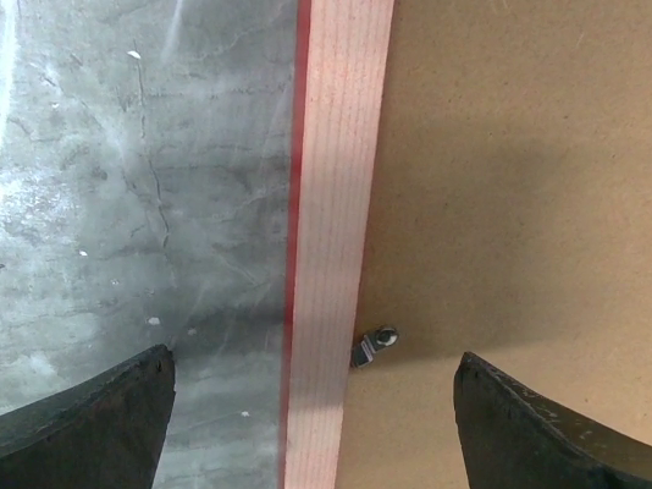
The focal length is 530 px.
Give me the range from the camera to the wood strip at (349, 27). Use centimeters. approximately 11.2 centimetres
Give me the range from the camera to the small metal clip at (381, 336). Use centimeters. approximately 15.6 centimetres
left or right to line up w/ the small metal clip at (381, 336)? right
Find the left/right offset of the wood strip at (349, 27) relative to the tips of the gripper. Use centimeters. 0.9 centimetres right
